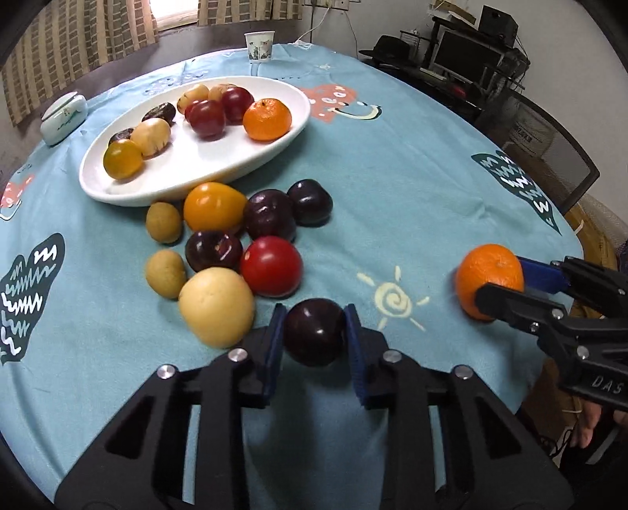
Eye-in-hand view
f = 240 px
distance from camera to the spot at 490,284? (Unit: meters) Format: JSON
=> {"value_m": 0.099}
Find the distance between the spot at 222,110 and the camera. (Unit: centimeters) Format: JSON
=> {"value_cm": 19.4}
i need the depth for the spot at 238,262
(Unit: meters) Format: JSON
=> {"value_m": 0.121}
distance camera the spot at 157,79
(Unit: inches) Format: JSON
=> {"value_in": 15.1}
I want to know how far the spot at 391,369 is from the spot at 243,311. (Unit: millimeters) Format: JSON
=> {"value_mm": 67}
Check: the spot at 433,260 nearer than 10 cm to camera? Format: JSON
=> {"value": false}
